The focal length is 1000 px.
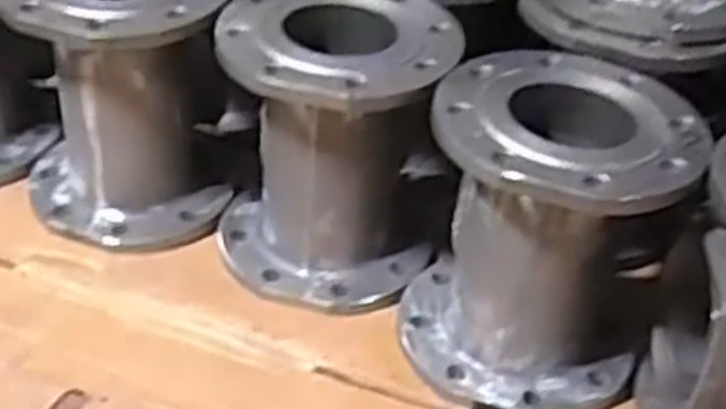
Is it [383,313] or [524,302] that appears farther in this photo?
[383,313]

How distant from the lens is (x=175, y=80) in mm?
949

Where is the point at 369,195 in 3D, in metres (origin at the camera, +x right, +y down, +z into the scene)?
(0.006, -0.008, 0.935)

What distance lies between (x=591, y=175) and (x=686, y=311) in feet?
0.630

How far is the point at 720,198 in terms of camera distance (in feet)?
2.399

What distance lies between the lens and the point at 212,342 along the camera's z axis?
2.923 ft

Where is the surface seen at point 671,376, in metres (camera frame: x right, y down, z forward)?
(0.261, 0.145, 0.846)

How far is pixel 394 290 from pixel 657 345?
0.807 feet

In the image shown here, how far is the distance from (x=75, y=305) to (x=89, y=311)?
1.5 centimetres

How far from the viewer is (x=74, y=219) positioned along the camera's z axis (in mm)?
988

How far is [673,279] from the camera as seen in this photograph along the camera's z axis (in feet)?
2.829

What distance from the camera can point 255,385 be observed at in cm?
86.2

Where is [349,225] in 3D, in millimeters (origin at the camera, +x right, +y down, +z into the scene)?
(-12, 20, 926)

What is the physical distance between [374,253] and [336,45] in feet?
0.677

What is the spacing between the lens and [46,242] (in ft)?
3.177

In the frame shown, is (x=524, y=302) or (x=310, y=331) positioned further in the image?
(x=310, y=331)

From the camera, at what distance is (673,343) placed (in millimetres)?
858

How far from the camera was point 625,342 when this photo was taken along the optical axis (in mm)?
921

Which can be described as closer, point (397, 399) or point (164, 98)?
point (397, 399)

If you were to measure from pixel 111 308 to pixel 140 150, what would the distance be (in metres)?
0.160

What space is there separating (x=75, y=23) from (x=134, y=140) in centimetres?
14.7
